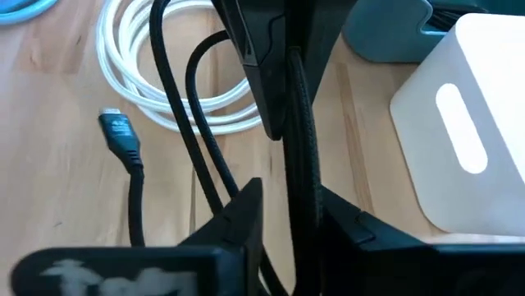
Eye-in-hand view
I need to know whether the white bin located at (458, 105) is less than 9 cm from the hand's fingertips.
No.
